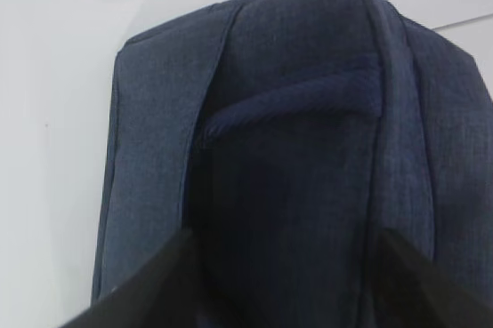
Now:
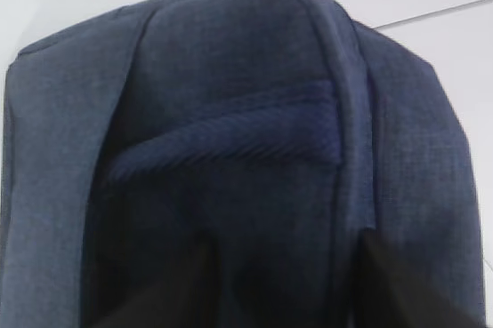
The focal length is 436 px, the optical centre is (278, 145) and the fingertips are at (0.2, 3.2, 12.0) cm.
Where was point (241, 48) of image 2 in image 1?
[311, 32]
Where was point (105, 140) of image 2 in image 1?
[203, 104]
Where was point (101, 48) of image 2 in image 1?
[199, 35]
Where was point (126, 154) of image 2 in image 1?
[218, 114]
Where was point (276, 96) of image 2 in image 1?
[335, 65]
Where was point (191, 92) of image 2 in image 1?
[270, 67]
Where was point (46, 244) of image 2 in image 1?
[151, 187]
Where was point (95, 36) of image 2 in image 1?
[194, 27]
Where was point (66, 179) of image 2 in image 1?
[169, 136]
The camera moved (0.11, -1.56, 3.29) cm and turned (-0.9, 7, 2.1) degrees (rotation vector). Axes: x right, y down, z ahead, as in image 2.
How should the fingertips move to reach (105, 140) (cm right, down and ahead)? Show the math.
Match in image 1: (203, 104)
Lens distortion: small
Corrected for the turn = (203, 104) rotated by (0.9, -7, -2.1) degrees = (145, 100)
Shift in x = 145 − 105 = 40 px
Pixels from centre = 145 − 278 = -133 px
Depth = (focal length × move right − pixels from centre × move ahead) ÷ shift = (436 × 0.11 − (-133) × 3.29) ÷ 40 = (47.96 − (-437.57)) ÷ 40 = 485.53 ÷ 40 = 12.1 cm
Right of the camera = (x − centre x) × depth ÷ focal length = (105 − 278) × 12.1 ÷ 436 = -4.8 cm
Down from the camera = (y − centre y) × depth ÷ focal length = (140 − 145) × 12.1 ÷ 436 = -0.1 cm
Offset = (right, down, depth) − fingertips = (-4.8, -0.1, 12.1) − (0.2, 3.2, 12.0) = (-5.0, -3.3, 0.1) cm
Between the fingers? no
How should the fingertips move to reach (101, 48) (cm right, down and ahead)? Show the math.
Match in image 1: (199, 35)
Lens distortion: small
Corrected for the turn = (199, 35) rotated by (0.9, -7, -2.1) degrees = (138, 28)
Shift in x = 138 − 101 = 37 px
Pixels from centre = 138 − 278 = -140 px
Depth = (focal length × move right − pixels from centre × move ahead) ÷ shift = (436 × 0.11 − (-140) × 3.29) ÷ 37 = (47.96 − (-460.6)) ÷ 37 = 508.56 ÷ 37 = 13.7 cm
Right of the camera = (x − centre x) × depth ÷ focal length = (101 − 278) × 13.7 ÷ 436 = -5.6 cm
Down from the camera = (y − centre y) × depth ÷ focal length = (48 − 145) × 13.7 ÷ 436 = -3.0 cm
Offset = (right, down, depth) − fingertips = (-5.6, -3.0, 13.7) − (0.2, 3.2, 12.0) = (-5.8, -6.2, 1.7) cm
Between the fingers? no
